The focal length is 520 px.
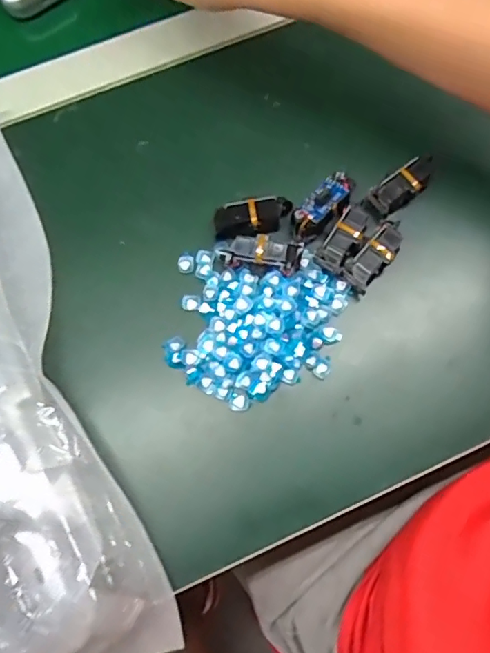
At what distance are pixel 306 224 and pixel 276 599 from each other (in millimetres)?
328

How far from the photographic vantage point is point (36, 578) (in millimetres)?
282

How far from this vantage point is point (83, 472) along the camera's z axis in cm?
30.2

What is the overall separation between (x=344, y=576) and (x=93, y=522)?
0.248m

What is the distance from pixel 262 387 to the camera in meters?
0.325

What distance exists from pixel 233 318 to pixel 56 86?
242 millimetres

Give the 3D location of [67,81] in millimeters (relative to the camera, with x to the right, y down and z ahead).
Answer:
(-139, -193, 405)

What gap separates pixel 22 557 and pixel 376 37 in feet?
1.187

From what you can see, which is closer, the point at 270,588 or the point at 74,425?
the point at 74,425

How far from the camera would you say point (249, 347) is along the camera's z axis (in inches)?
13.09

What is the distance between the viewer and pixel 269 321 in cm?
33.4

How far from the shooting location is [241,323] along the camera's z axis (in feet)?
1.102

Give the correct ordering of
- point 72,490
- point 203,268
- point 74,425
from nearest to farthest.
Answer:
point 72,490
point 74,425
point 203,268

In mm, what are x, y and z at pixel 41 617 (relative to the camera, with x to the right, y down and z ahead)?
(-106, 152, 278)

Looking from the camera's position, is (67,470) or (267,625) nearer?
(67,470)

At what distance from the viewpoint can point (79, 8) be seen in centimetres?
45.4

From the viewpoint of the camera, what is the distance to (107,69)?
406 millimetres

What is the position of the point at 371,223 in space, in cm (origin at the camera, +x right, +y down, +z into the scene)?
(9.0, -7.3, 36.0)

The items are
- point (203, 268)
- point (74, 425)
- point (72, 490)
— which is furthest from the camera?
point (203, 268)

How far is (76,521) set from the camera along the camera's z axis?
0.282m

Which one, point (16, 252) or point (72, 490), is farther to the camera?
point (16, 252)

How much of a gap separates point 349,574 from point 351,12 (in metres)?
0.421

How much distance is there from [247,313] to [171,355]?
56 millimetres
